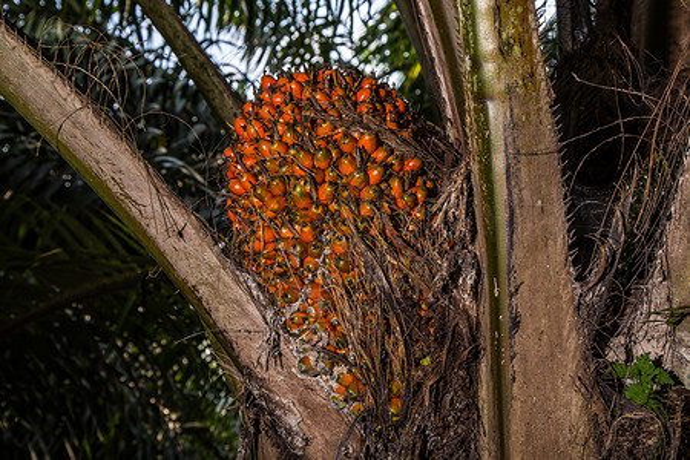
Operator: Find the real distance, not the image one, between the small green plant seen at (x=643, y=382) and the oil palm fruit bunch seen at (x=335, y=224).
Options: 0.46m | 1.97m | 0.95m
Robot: 0.46m
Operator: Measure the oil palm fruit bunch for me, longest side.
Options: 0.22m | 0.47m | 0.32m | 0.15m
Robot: 0.47m
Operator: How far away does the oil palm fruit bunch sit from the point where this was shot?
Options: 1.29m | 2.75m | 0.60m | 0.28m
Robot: 1.29m
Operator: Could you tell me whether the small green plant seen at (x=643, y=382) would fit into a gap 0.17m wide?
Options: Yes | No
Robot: Yes
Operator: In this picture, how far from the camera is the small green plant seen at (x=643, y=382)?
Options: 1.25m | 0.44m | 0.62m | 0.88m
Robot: 1.25m
